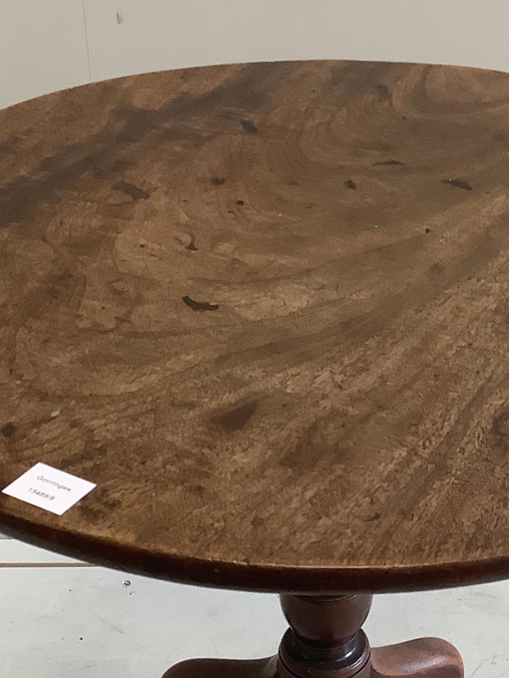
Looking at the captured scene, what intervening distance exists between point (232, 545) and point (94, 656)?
3.50 feet

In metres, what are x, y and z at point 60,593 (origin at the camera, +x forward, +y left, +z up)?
(1.82, 0.30, -0.39)

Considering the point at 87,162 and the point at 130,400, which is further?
the point at 87,162

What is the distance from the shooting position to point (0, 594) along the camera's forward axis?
5.98 feet

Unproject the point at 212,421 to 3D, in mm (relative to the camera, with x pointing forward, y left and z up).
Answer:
(816, 29, -57)

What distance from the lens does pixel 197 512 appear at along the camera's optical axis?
729 millimetres

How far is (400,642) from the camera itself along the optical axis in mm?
1572

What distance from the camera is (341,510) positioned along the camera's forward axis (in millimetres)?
725

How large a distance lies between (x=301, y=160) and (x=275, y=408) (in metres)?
0.43

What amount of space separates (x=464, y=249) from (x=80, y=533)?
1.54 feet

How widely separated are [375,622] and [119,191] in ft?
2.84

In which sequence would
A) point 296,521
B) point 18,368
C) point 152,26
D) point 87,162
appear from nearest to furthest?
1. point 296,521
2. point 18,368
3. point 87,162
4. point 152,26

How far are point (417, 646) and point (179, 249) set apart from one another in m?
0.65

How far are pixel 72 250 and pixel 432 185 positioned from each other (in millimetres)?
347

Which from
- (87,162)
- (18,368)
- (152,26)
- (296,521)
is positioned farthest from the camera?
(152,26)

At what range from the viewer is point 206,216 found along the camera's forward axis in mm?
1096

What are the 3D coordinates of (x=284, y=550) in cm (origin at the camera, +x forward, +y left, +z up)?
(69, -2, -12)

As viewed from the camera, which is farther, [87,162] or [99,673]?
[99,673]

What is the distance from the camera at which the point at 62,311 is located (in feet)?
3.12

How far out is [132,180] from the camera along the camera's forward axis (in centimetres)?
115

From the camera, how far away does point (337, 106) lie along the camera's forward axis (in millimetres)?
1300

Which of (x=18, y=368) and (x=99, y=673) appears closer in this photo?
(x=18, y=368)

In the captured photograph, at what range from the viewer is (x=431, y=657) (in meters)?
1.40
